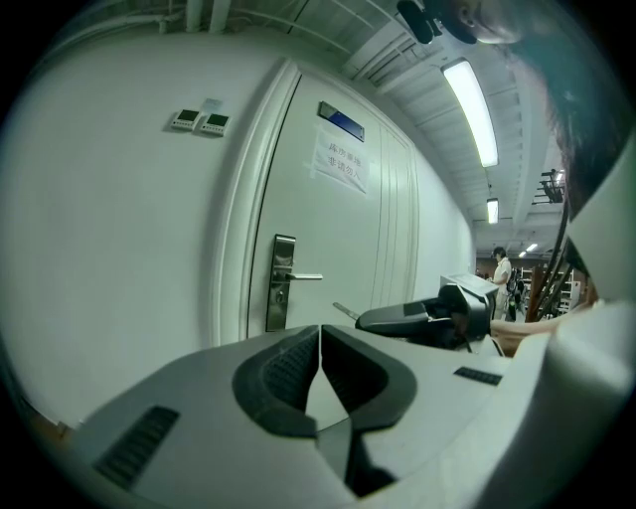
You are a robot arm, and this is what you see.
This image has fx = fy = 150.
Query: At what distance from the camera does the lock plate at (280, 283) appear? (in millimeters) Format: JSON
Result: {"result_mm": 471}
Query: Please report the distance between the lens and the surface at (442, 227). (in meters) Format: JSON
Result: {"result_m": 1.303}
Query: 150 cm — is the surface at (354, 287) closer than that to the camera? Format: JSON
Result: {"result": true}
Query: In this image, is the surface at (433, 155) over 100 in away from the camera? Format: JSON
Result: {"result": false}
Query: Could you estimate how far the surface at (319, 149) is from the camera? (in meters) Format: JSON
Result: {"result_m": 0.540}
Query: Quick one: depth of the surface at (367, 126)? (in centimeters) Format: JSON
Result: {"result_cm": 68.7}
